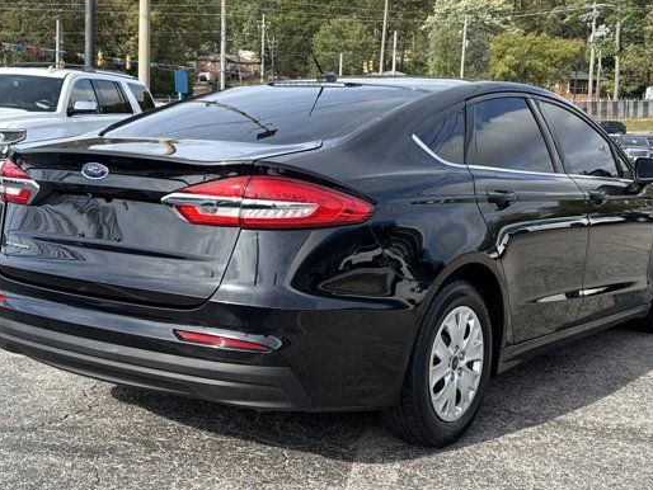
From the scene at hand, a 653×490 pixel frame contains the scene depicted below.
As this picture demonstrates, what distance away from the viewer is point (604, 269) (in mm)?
5302

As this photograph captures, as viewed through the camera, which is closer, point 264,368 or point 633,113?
point 264,368

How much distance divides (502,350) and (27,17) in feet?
230

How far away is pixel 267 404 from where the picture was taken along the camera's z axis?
3411 millimetres

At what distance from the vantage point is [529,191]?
4.54 meters

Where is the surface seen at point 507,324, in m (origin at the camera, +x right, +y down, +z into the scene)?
(0.84, 0.37, 4.33)

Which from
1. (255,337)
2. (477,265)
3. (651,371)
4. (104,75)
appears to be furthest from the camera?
(104,75)

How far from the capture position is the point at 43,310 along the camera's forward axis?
12.2 ft

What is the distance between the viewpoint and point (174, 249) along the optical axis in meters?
3.47

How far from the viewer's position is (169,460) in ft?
12.2

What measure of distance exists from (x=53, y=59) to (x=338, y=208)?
2458 inches

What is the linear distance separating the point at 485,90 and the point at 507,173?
1.51 feet

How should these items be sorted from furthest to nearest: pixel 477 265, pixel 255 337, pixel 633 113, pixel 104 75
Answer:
pixel 633 113 > pixel 104 75 > pixel 477 265 > pixel 255 337

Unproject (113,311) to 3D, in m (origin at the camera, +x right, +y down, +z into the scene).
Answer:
(-0.80, 0.25, 3.55)

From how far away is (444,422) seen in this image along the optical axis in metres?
3.94

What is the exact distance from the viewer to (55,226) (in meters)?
3.79

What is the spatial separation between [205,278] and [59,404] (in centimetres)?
143

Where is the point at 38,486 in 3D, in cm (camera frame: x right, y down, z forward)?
(-105, 88, 342)

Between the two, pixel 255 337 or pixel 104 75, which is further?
pixel 104 75

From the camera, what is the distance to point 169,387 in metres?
3.47

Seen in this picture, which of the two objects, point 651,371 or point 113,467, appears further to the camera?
point 651,371

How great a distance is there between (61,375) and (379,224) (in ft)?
7.19

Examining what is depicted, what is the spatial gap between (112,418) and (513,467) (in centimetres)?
178
